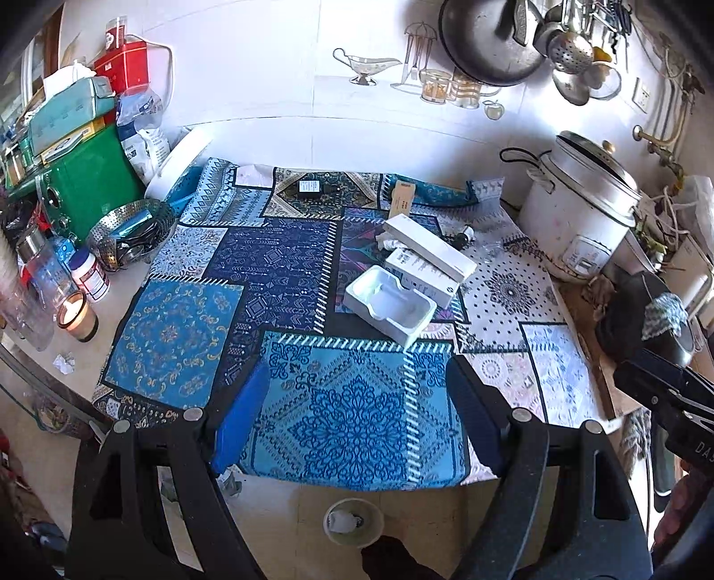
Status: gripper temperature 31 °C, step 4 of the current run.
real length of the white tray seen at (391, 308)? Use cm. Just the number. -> 11.1
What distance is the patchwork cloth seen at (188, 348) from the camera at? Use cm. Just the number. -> 30.1
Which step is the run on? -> Step 4
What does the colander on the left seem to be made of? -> It seems to be made of metal.
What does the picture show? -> A cluttered kitchen-like space with a table under a patterned cloth, small boxes and a white tray on it, and black gripper arms in the foreground.
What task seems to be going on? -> Possibly unpacking or sorting small boxes
